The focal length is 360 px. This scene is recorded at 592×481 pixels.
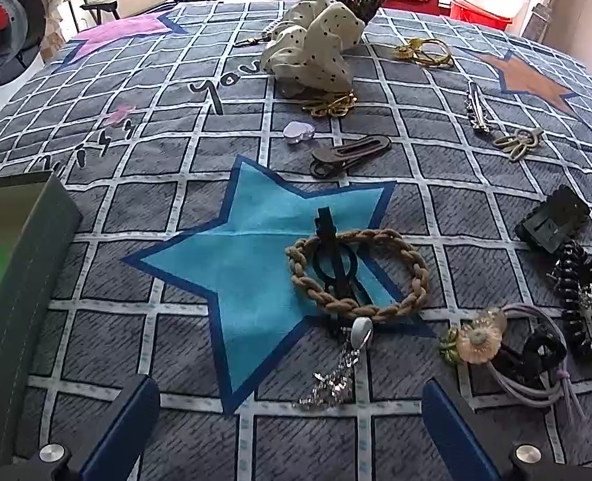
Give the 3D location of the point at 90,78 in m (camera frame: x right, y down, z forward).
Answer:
(-0.197, -0.163, 0.287)

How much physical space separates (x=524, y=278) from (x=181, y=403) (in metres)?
0.166

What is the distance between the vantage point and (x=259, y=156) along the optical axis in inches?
7.97

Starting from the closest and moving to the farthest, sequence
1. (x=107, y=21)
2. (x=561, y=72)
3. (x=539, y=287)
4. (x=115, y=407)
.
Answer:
(x=115, y=407), (x=539, y=287), (x=561, y=72), (x=107, y=21)

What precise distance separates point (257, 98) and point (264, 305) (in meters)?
0.160

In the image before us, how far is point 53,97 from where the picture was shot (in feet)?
0.898

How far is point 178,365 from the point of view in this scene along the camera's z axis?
5.12 inches

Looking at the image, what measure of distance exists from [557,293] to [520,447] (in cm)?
12.0

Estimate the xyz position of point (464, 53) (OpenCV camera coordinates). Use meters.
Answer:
(0.177, -0.204, 0.319)

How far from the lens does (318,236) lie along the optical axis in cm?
15.9

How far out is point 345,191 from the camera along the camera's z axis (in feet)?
0.601

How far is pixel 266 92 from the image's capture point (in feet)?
0.810

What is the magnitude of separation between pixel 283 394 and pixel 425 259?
0.289 feet

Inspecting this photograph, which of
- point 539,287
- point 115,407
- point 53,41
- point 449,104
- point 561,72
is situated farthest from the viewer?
point 53,41

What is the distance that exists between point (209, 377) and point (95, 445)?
0.206ft

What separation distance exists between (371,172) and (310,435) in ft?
0.456

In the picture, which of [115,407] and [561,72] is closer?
[115,407]

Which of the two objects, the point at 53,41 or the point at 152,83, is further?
the point at 53,41

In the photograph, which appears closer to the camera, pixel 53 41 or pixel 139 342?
pixel 139 342

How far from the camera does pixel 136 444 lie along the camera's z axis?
0.084 meters

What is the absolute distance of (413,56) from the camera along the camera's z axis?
0.953 feet

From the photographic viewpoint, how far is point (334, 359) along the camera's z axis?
0.133 meters

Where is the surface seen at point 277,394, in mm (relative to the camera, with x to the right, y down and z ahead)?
(-7, 56, 125)
